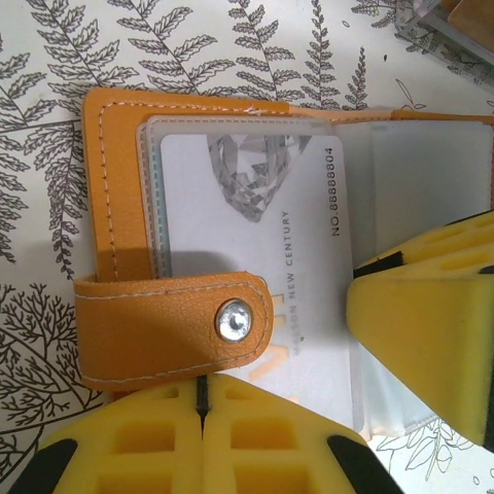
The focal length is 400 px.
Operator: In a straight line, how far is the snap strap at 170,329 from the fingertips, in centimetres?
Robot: 2.2 cm
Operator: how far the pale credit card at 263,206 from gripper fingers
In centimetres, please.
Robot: 4.9 cm
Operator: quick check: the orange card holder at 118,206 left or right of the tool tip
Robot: left
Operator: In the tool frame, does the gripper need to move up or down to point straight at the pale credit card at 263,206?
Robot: up
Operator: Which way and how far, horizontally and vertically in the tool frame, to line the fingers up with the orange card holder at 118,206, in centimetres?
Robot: 1.9 cm to the left, 4.1 cm up
